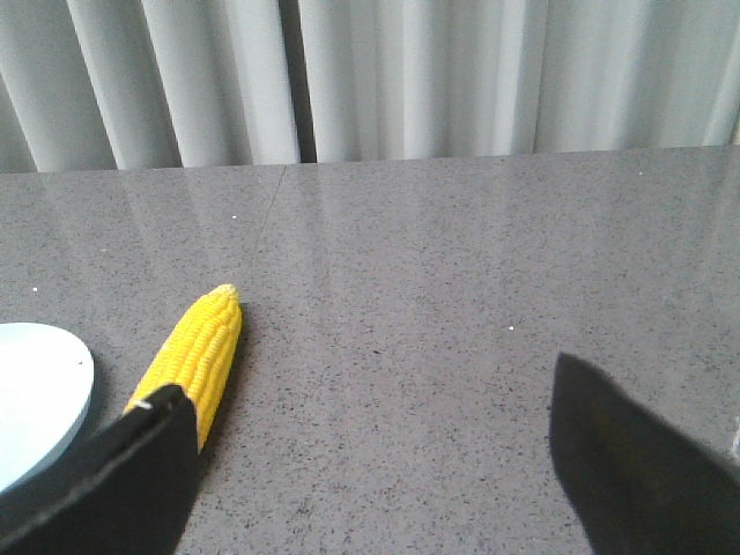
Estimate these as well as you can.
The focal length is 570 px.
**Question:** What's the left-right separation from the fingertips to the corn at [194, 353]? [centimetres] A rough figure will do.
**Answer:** 12 centimetres to the left

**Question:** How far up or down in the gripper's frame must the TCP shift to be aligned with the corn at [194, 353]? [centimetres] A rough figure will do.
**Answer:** 11 centimetres down

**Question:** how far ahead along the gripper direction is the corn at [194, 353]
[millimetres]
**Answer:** about 231 millimetres

